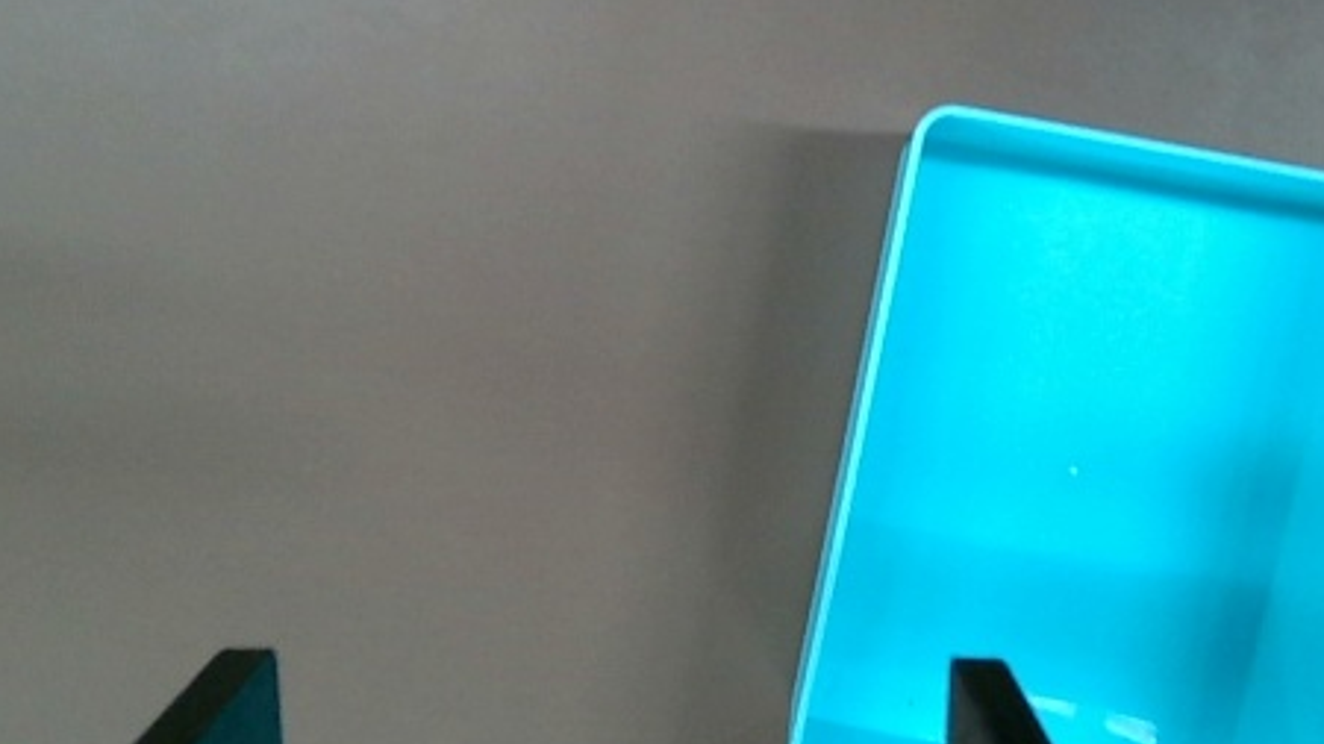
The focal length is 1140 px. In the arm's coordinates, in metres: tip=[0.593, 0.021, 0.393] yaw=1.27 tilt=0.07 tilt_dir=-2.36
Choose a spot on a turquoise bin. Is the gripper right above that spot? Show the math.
Turquoise bin: at (1172, 389)
Where the gripper would land: (716, 320)
Offset right in the picture ≈ 0.215 m
Offset up in the picture ≈ -0.035 m
Picture right, in the arm's axes = (cos(yaw), sin(yaw)) = (cos(1.27), sin(1.27)) = (0.296, 0.955)
Picture up, in the arm's axes = (-sin(yaw), cos(yaw)) = (-0.955, 0.296)
Move = offset right × picture right + offset up × picture up = 0.215 × (0.296, 0.955) + (-0.035) × (-0.955, 0.296) = (0.097, 0.195) m
Target = tip + move = (0.593, 0.021) + (0.097, 0.195) = (0.690, 0.216) m
Distance to move = √(0.097² + 0.195²) = 0.218 m
Lined up (within 0.02 m)? 0.218 ≥ 0.02, so no
